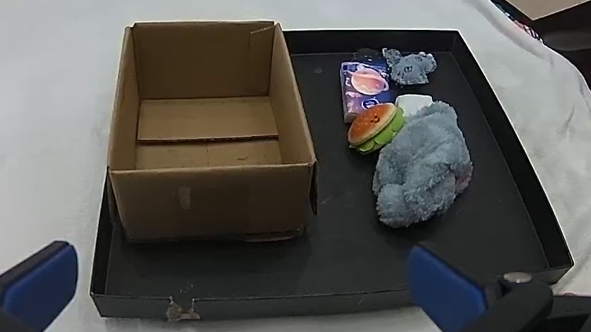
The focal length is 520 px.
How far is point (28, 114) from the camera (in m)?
0.551
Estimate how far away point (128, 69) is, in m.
0.471
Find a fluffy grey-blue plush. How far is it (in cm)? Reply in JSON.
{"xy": [423, 167], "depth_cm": 41.0}
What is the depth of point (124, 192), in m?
0.359
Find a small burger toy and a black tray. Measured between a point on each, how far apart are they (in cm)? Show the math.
Small burger toy: at (374, 127), depth ≈ 47.6 cm
Black tray: at (523, 160), depth ≈ 46.4 cm
Gap across the image ≈ 16.1 cm
Depth gap = 47.6 - 46.4 = 1.2 cm
Straight-line distance = sqrt(gap across the image^2 + depth gap^2) = sqrt(16.1^2 + 1.2^2) = 16.1 cm
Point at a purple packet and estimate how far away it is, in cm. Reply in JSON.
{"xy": [363, 87], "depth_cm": 53.4}
